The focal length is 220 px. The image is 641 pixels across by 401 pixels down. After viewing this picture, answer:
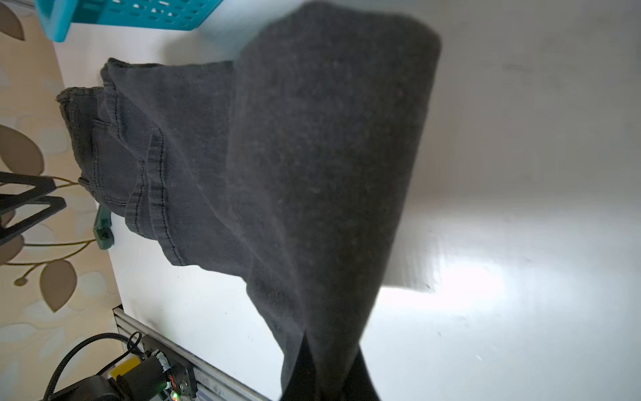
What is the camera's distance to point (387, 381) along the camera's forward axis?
0.597ft

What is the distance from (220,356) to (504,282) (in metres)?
0.357

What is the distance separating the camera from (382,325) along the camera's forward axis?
0.176m

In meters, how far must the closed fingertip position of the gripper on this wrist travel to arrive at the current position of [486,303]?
0.108

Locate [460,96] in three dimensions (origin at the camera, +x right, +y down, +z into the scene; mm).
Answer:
(75, -52, 125)

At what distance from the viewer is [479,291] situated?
0.137 meters

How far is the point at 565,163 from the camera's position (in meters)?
0.109

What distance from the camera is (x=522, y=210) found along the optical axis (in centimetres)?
12.0

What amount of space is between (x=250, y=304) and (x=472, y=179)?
24.8 cm

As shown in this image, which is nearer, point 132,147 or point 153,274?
point 132,147

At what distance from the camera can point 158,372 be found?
0.414 m

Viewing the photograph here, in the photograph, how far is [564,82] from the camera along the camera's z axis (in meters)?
0.104

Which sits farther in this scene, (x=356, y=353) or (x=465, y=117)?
(x=465, y=117)

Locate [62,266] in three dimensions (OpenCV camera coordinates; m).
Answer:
(-0.649, 0.164, 0.552)

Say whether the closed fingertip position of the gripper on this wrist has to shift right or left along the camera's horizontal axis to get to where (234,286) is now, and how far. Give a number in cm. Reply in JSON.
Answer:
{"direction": "left", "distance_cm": 10.9}

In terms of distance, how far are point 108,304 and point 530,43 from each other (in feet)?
3.069

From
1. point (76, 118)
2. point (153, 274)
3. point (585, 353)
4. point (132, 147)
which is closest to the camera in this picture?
point (585, 353)

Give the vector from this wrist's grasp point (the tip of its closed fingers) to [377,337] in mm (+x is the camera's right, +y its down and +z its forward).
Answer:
(43, 56, 85)

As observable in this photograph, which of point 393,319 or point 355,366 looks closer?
point 355,366

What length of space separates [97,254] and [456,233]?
0.846 meters

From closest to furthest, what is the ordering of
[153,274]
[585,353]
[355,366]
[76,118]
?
[355,366] → [585,353] → [76,118] → [153,274]

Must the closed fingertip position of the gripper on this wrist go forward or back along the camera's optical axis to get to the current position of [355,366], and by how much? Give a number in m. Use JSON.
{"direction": "back", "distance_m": 0.031}

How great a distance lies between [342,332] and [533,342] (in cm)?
12.8

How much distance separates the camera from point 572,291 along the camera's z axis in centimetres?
11.5

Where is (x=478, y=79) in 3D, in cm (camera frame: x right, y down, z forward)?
(8.2, -5.8, 12.0)

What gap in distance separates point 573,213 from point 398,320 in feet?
0.390

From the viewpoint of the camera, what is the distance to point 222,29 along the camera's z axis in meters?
0.205
